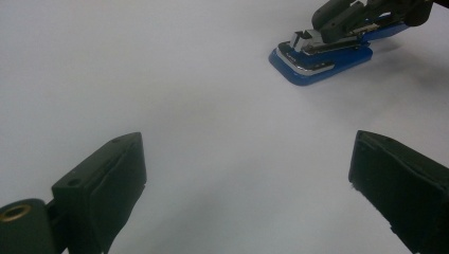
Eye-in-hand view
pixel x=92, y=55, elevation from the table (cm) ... 0
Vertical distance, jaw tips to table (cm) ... 5
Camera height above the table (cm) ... 14
